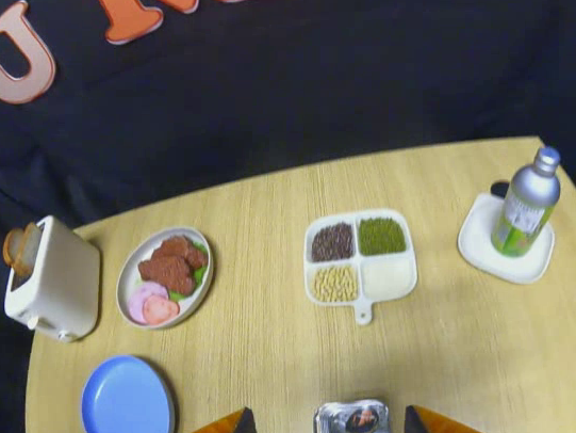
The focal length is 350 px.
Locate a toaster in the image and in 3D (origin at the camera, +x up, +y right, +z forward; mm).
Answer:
(55,279), at (-105, -418, 514)

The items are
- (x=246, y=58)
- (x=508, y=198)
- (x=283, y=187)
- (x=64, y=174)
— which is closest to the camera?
(x=508, y=198)

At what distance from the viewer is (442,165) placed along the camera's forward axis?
567mm

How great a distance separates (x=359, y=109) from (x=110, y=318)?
2.151ft

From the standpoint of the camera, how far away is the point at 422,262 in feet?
1.48

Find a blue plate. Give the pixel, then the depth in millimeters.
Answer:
(128,407), 428 millimeters

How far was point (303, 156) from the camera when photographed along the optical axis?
784 mm

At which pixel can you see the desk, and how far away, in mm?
[491,378], 312 mm

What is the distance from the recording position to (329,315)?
0.45 m

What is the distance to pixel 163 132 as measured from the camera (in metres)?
0.75

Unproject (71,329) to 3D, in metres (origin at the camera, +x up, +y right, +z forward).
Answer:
(-0.214, -0.412, 0.530)

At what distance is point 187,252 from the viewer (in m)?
0.59

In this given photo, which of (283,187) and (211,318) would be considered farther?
(283,187)

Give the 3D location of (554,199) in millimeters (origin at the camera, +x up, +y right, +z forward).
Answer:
(34, 277, 292)

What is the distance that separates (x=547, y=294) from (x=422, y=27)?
501 millimetres

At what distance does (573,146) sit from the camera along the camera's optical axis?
57.6 centimetres

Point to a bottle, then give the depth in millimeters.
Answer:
(526, 201), 310 millimeters

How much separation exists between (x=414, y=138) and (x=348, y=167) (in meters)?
0.18

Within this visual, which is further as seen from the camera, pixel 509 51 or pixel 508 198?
pixel 509 51

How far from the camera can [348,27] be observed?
0.49m

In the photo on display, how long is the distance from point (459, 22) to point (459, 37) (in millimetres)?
35

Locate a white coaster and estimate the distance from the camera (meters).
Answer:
(482,244), 0.432 meters
